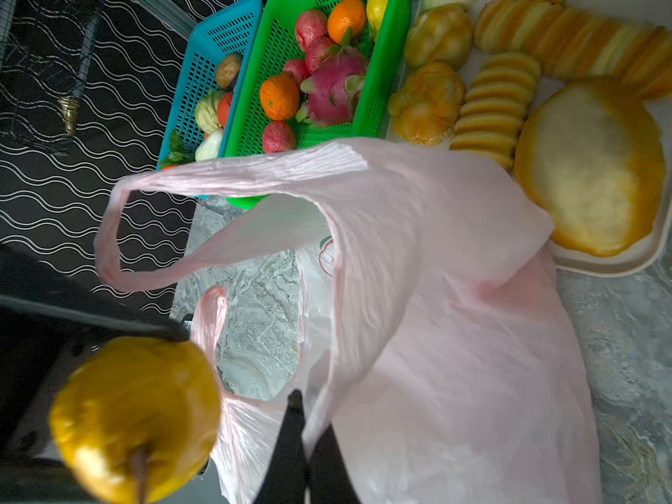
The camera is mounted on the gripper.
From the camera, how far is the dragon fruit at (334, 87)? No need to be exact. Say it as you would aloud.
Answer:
Thirty-seven centimetres.
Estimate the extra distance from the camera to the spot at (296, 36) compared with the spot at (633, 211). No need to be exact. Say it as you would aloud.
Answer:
Twenty-four centimetres.
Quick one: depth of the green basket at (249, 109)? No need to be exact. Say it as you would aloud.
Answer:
Forty-seven centimetres.
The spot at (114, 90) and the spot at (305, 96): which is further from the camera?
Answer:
The spot at (114, 90).
